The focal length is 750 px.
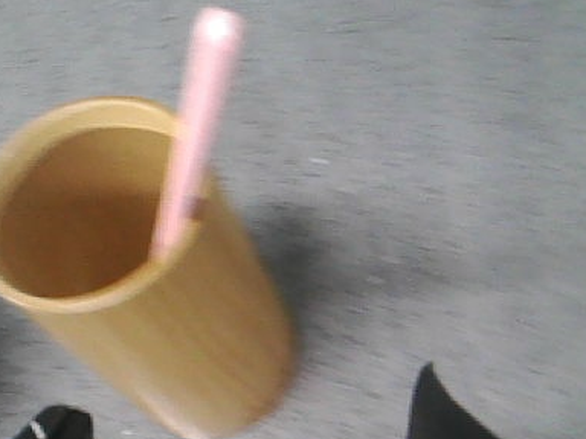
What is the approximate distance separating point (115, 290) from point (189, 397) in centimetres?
7.8

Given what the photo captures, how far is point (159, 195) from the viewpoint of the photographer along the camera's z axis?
0.284 metres

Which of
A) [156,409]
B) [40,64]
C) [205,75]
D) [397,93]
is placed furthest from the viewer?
[40,64]

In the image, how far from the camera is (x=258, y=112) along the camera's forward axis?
41.9cm

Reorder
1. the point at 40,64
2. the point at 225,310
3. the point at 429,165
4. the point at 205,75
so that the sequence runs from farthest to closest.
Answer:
1. the point at 40,64
2. the point at 429,165
3. the point at 225,310
4. the point at 205,75

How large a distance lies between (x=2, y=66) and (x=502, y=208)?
13.21 inches

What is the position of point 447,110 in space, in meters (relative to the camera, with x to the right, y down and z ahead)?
(0.078, -0.055, 0.391)

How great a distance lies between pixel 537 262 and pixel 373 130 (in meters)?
0.109

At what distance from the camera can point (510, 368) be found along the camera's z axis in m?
0.313

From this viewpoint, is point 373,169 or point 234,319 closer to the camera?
point 234,319

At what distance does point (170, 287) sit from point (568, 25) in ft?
0.917

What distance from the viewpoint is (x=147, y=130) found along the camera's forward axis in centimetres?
25.4

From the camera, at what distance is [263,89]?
0.428 metres

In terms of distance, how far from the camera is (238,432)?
0.319 metres

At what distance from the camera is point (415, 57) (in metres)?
0.415

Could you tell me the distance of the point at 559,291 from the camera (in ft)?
1.070

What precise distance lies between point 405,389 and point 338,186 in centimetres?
11.1

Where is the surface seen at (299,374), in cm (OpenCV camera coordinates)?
(0.3, 6.8, 33.0)

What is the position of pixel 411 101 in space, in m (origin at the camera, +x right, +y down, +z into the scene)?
(0.061, -0.061, 0.399)

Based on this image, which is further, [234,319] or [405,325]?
[405,325]

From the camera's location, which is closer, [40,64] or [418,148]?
[418,148]

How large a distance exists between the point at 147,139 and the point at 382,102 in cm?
17.8

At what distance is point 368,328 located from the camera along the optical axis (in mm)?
335
